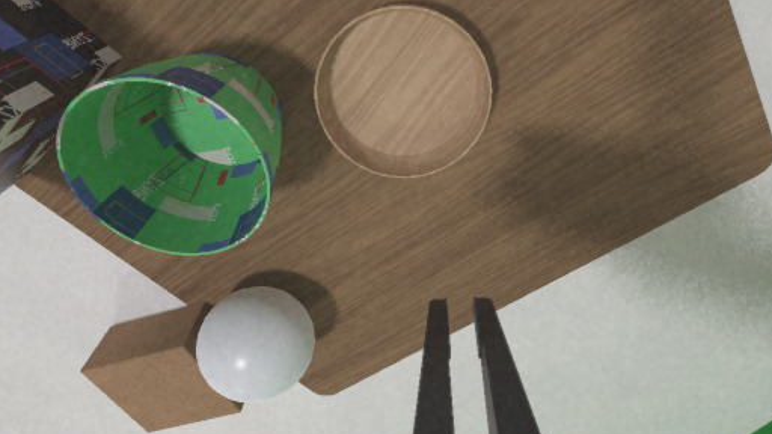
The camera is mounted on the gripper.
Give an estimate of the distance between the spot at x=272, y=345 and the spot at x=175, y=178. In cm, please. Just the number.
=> 10
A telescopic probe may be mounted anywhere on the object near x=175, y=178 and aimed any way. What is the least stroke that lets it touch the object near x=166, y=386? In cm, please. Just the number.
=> 10
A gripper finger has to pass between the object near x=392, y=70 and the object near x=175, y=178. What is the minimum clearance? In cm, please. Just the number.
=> 2
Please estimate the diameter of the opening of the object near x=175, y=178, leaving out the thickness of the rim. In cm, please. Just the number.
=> 7
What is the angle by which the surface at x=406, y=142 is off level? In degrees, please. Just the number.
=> 0
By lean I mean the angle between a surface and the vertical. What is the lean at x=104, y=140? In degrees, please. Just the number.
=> 7
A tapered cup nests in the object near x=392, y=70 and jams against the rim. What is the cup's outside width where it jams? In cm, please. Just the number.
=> 8
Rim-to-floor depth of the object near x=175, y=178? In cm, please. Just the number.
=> 6
